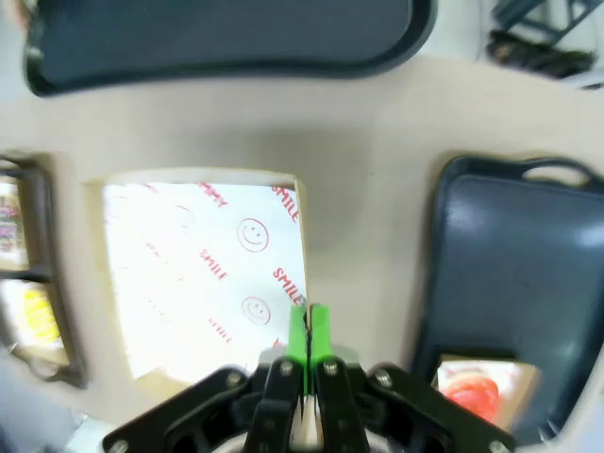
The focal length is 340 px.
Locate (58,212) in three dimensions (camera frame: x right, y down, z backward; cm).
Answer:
(-34.9, -2.9, -40.3)

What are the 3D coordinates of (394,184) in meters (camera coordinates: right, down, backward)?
(0.092, -0.049, -0.335)

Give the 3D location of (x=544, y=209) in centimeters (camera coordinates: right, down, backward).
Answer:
(26.4, -2.6, -31.0)

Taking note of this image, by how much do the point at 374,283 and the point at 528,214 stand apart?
18.8 cm

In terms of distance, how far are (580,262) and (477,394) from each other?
20.3 centimetres

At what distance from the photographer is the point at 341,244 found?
357mm

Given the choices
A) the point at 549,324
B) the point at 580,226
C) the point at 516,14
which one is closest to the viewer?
the point at 580,226

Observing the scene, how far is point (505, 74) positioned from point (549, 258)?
0.21 metres

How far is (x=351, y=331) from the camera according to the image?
380mm

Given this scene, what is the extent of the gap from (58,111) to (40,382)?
550mm

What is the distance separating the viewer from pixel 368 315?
1.224ft

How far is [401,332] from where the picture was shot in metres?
0.37

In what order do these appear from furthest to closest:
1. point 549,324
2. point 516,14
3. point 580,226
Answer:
1. point 516,14
2. point 549,324
3. point 580,226

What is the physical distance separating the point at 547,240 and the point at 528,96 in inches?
6.29

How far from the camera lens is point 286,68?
31.5 cm

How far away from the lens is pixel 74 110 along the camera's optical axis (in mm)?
365

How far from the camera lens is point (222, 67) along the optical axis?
1.067 feet

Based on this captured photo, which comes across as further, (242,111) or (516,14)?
(516,14)

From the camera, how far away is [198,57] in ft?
1.07

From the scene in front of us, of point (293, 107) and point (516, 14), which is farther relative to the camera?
point (516, 14)

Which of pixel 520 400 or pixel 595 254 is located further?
pixel 520 400

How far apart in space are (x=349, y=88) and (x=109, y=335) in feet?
1.53

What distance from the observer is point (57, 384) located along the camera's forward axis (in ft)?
1.66
